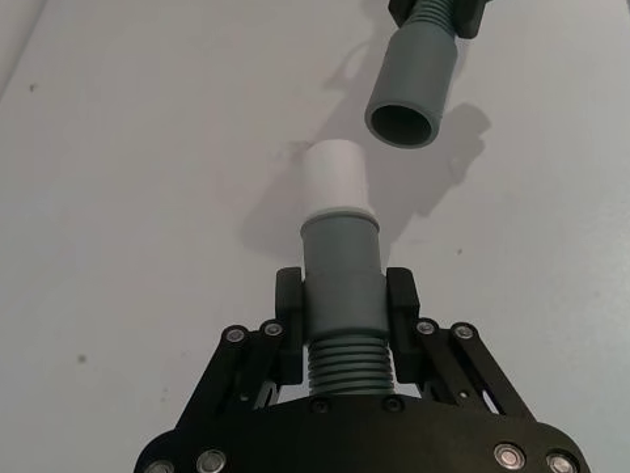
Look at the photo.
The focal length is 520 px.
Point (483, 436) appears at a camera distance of 11 cm.
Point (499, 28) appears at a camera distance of 33 cm.
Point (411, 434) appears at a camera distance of 11 cm.
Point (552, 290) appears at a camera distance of 25 cm.
